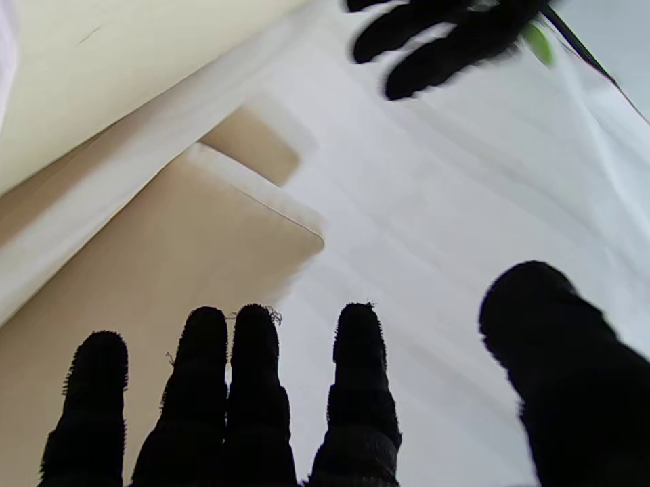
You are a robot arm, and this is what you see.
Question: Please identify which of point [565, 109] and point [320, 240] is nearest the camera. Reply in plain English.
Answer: It looks like point [320, 240] is nearer.

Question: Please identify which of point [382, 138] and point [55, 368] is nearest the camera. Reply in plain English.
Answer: It looks like point [55, 368] is nearer.

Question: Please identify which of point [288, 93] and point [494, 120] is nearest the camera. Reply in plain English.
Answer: It looks like point [288, 93] is nearer.

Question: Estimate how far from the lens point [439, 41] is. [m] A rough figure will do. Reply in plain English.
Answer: 0.17 meters or so.

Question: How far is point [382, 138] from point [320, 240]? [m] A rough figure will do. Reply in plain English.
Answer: roughly 0.22 meters

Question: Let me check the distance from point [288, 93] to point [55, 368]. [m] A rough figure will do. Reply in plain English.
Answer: ~0.46 meters

